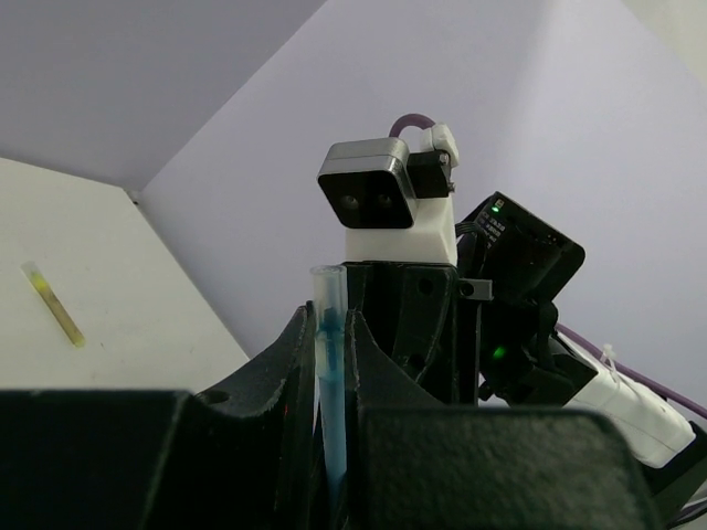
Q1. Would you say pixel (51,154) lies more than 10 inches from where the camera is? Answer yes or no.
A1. yes

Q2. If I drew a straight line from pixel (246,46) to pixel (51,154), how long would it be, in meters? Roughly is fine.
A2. Roughly 0.37 meters.

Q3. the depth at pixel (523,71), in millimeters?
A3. The camera is 723 millimeters from pixel (523,71).

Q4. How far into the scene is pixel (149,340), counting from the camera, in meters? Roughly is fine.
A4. 0.59 meters.

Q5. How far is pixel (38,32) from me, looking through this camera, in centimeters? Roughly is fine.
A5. The depth is 52 centimeters.

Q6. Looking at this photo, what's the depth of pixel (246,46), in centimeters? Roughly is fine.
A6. Pixel (246,46) sits about 76 centimeters away.

